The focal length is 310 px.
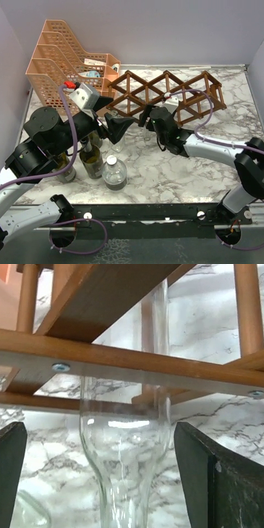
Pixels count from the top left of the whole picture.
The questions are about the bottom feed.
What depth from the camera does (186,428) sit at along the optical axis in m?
0.136

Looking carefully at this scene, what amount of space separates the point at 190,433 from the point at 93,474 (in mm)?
169

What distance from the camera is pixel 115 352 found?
0.129 meters

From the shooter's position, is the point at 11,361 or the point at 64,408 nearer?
the point at 11,361

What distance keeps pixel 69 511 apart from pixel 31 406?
11.5 cm

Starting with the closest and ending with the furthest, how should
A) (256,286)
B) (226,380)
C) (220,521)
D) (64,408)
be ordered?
(220,521), (226,380), (256,286), (64,408)

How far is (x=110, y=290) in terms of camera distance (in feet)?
0.293

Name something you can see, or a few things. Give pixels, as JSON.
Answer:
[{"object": "clear glass wine bottle", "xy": [126, 461]}]

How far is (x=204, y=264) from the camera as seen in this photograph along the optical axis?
28.8 centimetres

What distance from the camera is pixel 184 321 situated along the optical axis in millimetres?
283

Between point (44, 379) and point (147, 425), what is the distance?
6.2 cm

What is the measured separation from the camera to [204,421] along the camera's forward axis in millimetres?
257

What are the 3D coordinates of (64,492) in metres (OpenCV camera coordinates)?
(-0.061, 0.086, 0.280)

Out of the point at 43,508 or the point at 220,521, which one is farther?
the point at 43,508

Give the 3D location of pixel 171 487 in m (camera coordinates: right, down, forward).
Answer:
(0.031, 0.072, 0.253)

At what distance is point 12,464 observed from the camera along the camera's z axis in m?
0.126

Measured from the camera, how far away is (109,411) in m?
0.160

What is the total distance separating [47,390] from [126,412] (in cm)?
17.1
